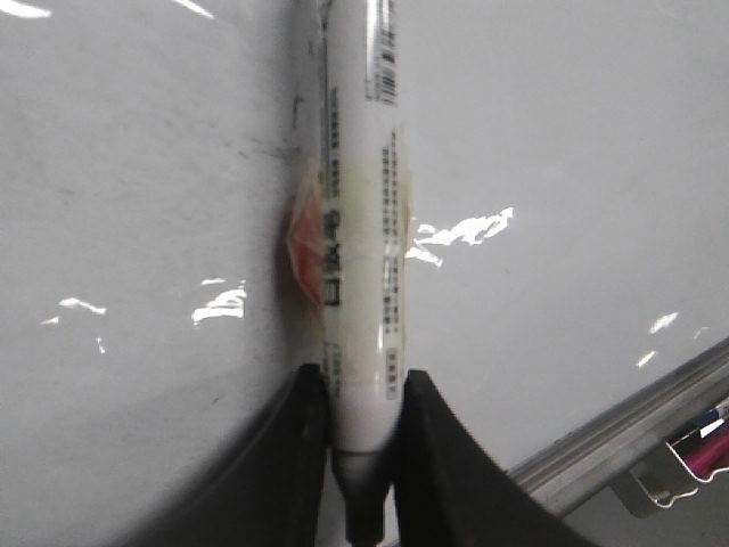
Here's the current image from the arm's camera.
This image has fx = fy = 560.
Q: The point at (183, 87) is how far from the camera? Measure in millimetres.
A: 118 millimetres.
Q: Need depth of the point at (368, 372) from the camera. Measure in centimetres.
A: 9.6 centimetres or so.
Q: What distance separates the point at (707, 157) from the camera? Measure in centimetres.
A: I'd say 23.1 centimetres.
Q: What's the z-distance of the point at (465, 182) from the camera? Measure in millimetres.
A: 160 millimetres from the camera.
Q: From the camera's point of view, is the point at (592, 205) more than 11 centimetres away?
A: Yes
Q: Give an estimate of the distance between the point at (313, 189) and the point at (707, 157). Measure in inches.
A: They're about 7.6 inches apart.
